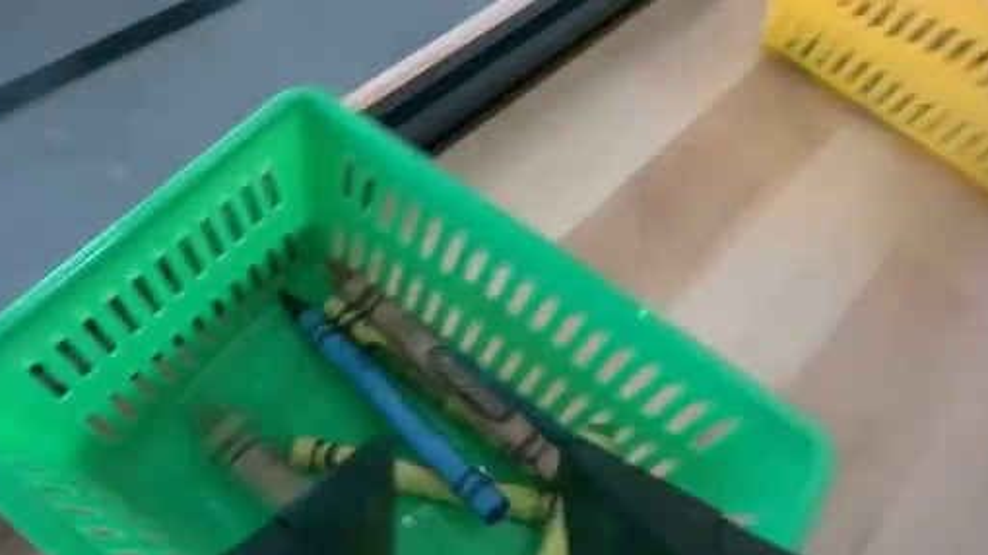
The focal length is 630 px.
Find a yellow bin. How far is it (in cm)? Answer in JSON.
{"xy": [928, 59], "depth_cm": 22.7}
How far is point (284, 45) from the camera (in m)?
0.83
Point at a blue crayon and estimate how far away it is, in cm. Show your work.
Pixel: (470, 484)
Edges: (279, 293), (504, 518)
Apparent span = √((504 − 279)² + (518 − 293)²) = 318 px
Real span ≈ 8.7 cm
Distance = focal length × real span / apparent span = 630 × 8.7 / 318 = 17.2 cm
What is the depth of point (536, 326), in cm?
15.7
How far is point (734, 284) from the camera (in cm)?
21.0
